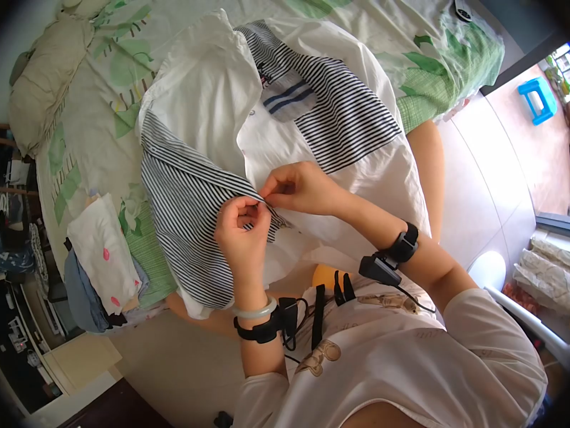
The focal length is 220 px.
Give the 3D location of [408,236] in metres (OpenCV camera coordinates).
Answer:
(0.176, 0.032, 0.275)

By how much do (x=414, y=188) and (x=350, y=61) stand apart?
22.5 centimetres

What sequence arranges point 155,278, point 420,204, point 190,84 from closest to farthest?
point 420,204
point 190,84
point 155,278

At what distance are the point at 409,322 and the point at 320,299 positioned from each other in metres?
0.23

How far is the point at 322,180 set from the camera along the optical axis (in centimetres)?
27.9

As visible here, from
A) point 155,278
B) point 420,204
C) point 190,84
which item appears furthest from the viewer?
point 155,278

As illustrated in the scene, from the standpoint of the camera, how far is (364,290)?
42.6 cm

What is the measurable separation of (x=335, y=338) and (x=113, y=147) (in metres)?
0.65

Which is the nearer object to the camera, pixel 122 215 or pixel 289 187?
pixel 289 187

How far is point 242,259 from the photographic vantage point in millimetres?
278

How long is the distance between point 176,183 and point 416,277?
0.42m

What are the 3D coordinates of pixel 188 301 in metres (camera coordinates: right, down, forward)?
(-0.172, 0.158, 0.343)

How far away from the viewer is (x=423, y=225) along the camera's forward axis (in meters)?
0.32

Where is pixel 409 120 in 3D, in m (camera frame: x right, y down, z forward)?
(0.214, -0.157, 0.304)

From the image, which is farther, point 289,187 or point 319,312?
point 319,312

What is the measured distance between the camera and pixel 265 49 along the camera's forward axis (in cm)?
29.0

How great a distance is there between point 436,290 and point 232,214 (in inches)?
13.08

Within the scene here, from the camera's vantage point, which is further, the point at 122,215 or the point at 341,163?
the point at 122,215

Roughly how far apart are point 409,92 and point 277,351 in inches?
18.83

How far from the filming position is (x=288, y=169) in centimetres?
28.6

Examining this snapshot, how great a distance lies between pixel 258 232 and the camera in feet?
0.96

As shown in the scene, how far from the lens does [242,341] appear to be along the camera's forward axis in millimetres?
306

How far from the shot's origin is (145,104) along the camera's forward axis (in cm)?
34.7
